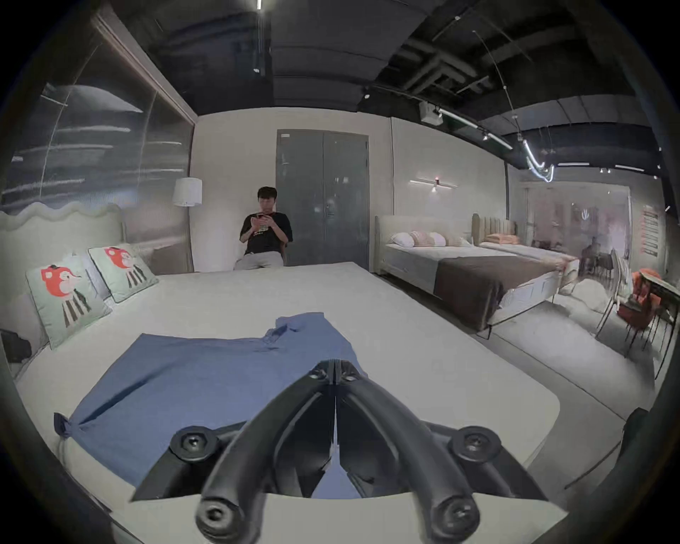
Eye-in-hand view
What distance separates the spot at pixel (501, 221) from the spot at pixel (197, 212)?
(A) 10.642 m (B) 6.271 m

B

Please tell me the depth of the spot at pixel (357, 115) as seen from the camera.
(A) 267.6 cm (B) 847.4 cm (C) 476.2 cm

A

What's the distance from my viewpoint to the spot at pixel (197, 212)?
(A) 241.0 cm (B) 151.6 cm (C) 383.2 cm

A

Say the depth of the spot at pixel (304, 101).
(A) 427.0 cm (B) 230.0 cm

B

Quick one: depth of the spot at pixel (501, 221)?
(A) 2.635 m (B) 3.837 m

B

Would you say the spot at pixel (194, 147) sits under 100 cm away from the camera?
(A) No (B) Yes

A

